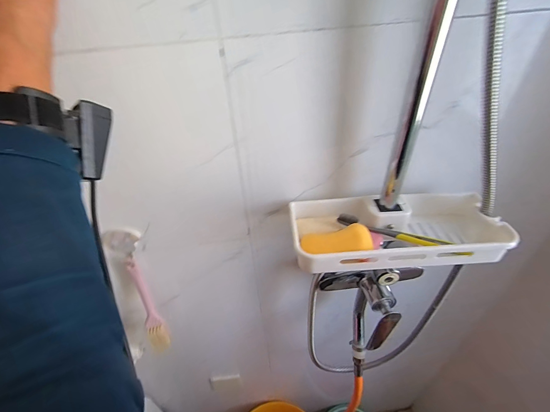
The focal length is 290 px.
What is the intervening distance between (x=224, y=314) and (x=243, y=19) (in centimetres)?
102.0

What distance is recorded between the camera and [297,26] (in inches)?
11.93

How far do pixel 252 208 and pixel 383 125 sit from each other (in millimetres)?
220

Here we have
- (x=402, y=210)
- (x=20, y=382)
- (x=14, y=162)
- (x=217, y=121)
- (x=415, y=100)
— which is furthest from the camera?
(x=402, y=210)

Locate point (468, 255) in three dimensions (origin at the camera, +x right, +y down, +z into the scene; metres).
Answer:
(0.244, 0.062, 0.369)

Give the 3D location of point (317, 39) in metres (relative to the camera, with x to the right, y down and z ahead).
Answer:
(0.046, -0.180, 0.314)

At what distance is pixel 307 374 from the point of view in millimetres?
1092

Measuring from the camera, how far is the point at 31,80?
0.207m

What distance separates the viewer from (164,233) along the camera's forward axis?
1.535ft

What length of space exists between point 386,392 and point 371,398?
7.8 centimetres

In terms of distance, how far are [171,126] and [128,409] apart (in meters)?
0.290

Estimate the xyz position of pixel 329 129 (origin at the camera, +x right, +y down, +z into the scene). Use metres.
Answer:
(0.073, -0.103, 0.387)

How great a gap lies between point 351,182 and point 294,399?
3.277 ft

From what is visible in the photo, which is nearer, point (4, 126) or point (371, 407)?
point (4, 126)

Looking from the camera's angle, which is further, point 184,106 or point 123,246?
point 123,246

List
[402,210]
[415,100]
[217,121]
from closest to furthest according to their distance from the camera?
[415,100], [217,121], [402,210]

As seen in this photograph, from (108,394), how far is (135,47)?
303mm

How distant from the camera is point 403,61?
0.310 m

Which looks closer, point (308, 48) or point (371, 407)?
point (308, 48)

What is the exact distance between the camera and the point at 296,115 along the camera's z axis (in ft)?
1.209

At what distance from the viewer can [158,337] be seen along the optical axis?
52.3 cm

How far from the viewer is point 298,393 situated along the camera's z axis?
3.572 ft

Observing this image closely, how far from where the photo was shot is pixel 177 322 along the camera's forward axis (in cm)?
105.8
